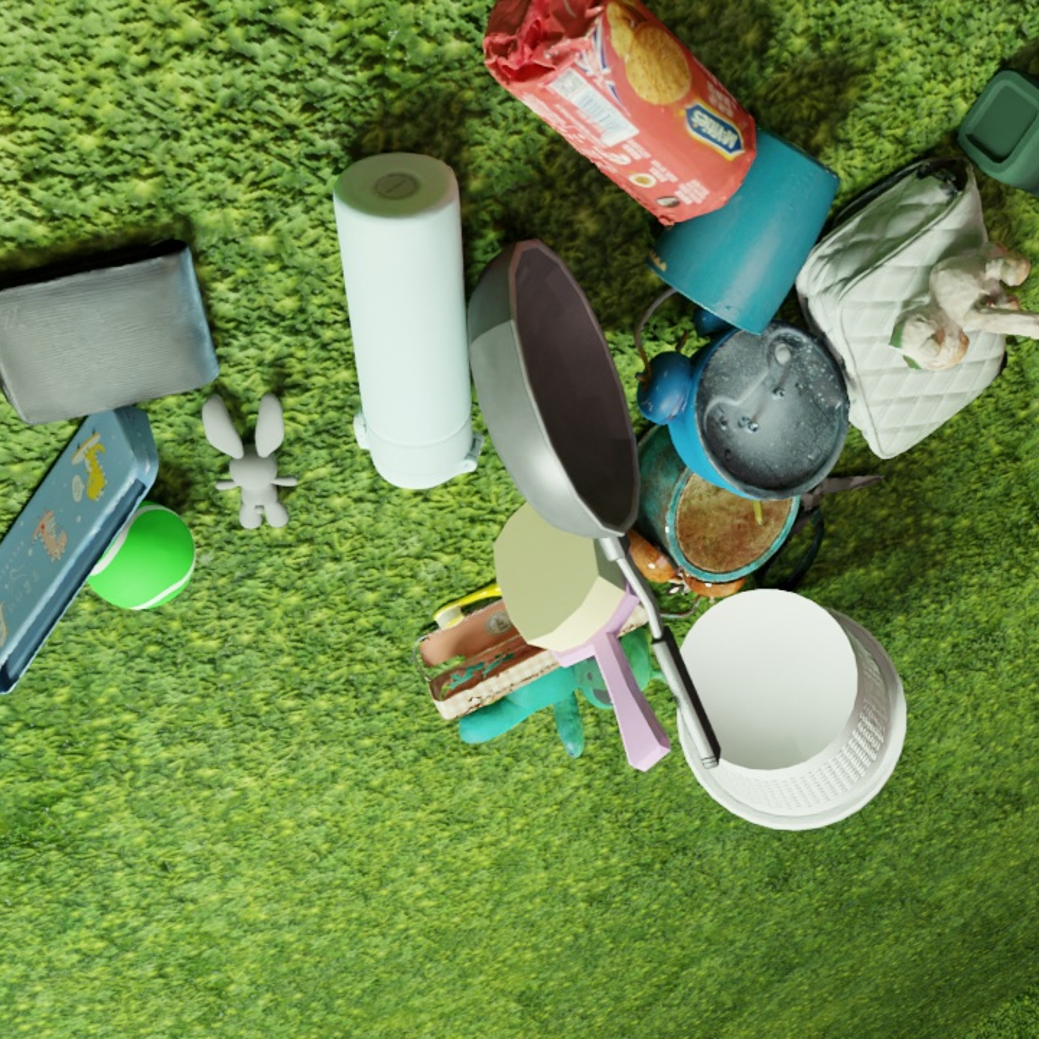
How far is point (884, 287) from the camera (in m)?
0.879
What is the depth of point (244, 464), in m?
0.790
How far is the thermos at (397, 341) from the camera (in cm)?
75.9
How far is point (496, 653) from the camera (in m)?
0.981
